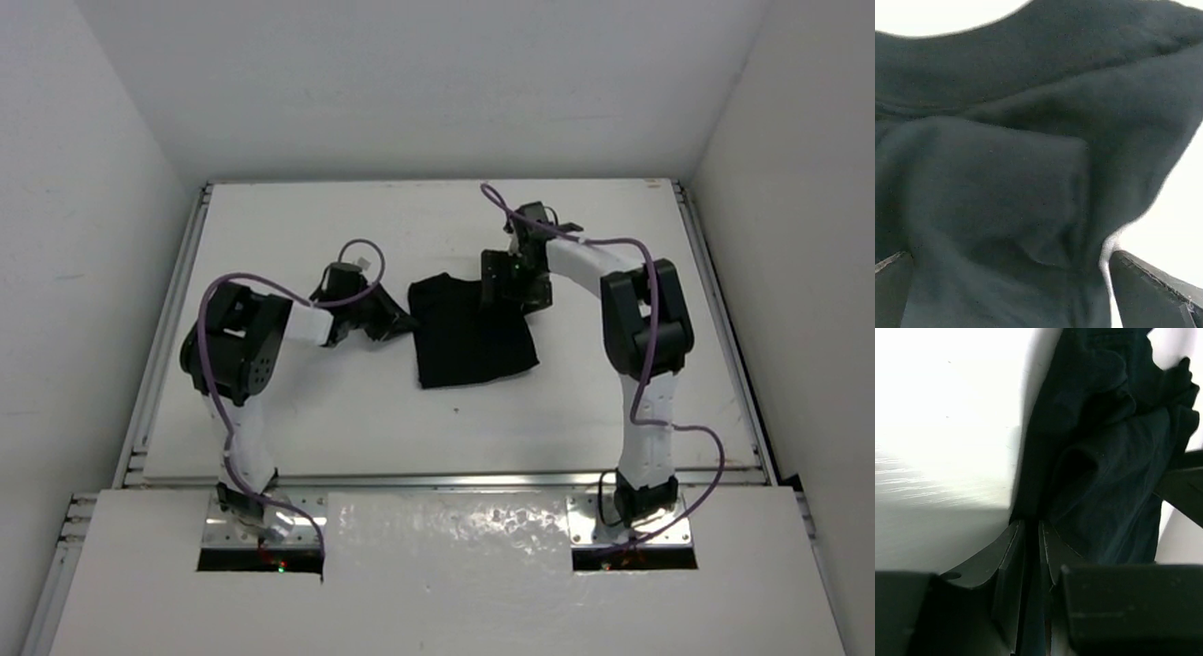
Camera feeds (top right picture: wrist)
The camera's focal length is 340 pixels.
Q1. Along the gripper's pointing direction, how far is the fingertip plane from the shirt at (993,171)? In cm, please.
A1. I'd say 1.9 centimeters.

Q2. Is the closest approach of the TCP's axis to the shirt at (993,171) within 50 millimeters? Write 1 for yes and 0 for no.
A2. 1

